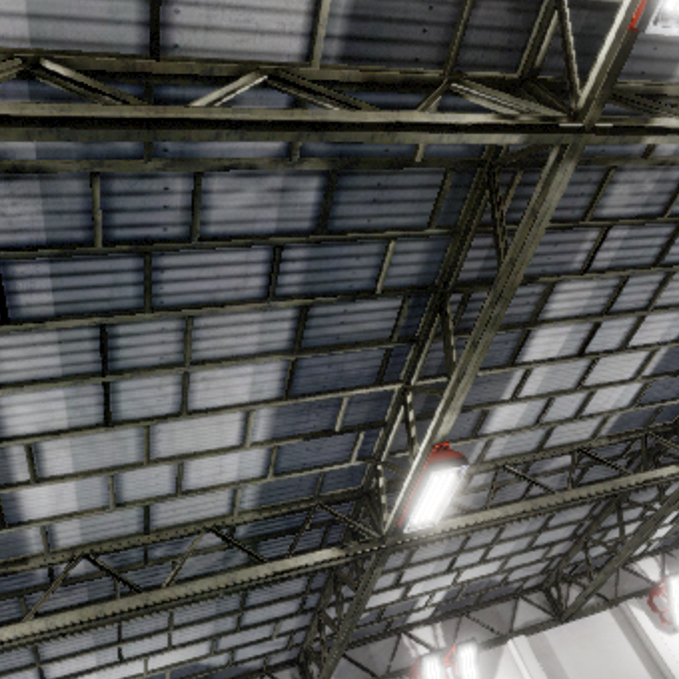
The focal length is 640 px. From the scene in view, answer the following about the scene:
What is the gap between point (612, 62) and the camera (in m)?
5.40

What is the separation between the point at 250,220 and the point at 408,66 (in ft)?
7.36

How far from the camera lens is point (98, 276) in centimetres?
659

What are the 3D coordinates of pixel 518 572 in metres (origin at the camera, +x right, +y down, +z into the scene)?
(4.88, 6.27, 18.26)

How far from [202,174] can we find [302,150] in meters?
1.04

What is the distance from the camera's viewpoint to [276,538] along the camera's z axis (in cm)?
1187

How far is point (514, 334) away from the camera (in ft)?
32.7

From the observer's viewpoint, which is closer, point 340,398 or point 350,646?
point 340,398

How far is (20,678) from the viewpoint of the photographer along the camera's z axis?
12474 mm

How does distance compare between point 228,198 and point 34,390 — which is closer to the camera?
point 228,198

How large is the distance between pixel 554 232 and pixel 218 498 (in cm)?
650

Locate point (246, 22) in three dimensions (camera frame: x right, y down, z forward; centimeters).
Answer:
(-80, -272, 523)

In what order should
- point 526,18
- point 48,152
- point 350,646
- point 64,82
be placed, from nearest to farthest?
point 64,82 < point 48,152 < point 526,18 < point 350,646

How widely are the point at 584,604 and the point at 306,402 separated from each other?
42.5 feet

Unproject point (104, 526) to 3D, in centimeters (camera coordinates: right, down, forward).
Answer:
(-356, 277, 987)

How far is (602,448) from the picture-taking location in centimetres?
1426

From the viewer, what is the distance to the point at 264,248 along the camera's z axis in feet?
23.2

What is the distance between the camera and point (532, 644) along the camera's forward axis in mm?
18406

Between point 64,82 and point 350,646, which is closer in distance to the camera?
point 64,82

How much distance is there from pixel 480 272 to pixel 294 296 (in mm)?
2637

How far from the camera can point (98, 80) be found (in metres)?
5.00

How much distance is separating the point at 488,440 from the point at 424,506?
9.88 ft

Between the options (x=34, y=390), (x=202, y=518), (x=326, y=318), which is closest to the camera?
(x=34, y=390)
